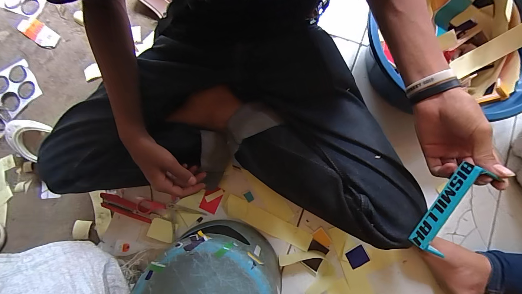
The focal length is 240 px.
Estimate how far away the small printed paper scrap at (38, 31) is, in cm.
74.8
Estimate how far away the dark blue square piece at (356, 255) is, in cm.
51.8
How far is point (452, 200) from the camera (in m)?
0.268
